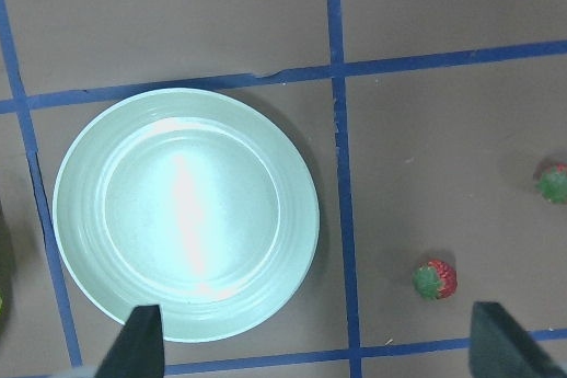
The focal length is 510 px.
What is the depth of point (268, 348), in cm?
43.8
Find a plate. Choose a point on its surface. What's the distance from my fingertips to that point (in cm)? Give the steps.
Where the fingertips would meet: pixel (315, 314), depth ~ 15.9 cm
Plate: pixel (186, 207), depth ~ 40.0 cm
Ahead = object depth - fingertip depth = 40.0 - 15.9 = 24.1 cm
Right of the fingertips ~ -8.4 cm
Down from the fingertips ~ -2.5 cm
Total distance = sqrt(ahead**2 + right**2 + down**2) = sqrt(24.1**2 + (-8.4)**2 + (-2.5)**2) = 25.6 cm
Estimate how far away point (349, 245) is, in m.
0.415
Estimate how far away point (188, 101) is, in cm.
36.9
